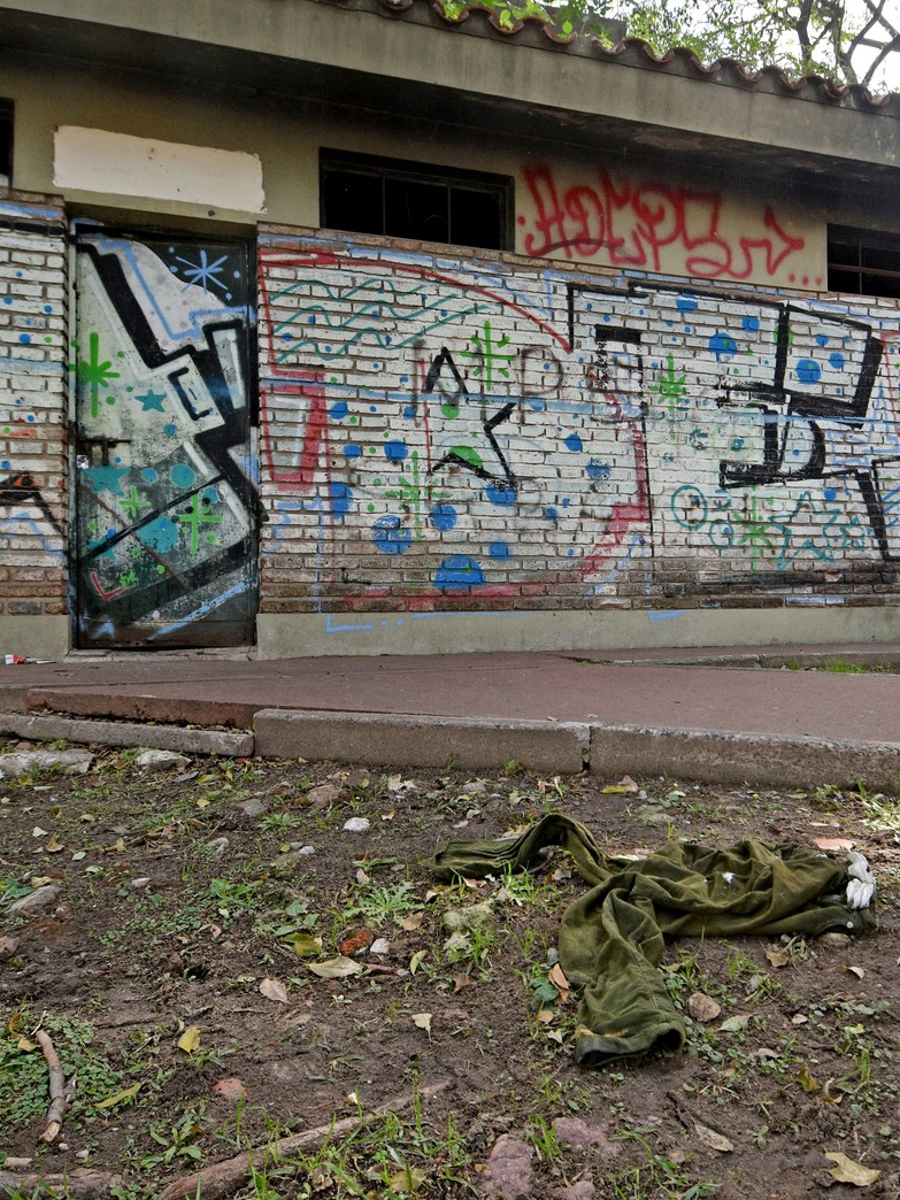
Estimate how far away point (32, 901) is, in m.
2.314
